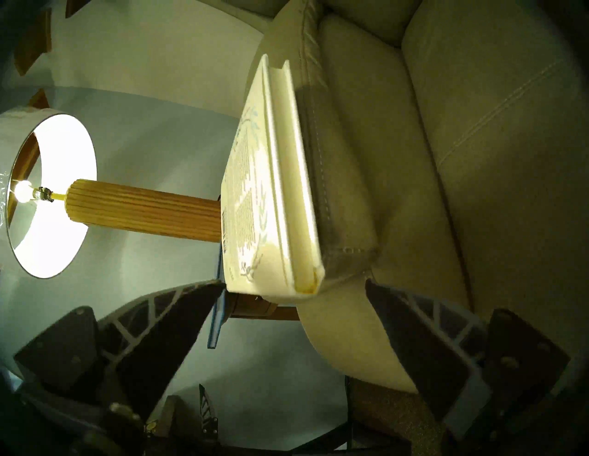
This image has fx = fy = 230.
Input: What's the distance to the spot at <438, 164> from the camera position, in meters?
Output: 0.196
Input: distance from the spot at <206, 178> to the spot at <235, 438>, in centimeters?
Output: 111.5
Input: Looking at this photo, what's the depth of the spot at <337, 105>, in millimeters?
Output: 178
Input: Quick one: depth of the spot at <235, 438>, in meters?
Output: 0.705
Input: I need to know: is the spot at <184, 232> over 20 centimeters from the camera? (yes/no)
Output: Yes.
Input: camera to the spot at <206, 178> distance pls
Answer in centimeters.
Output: 106.6
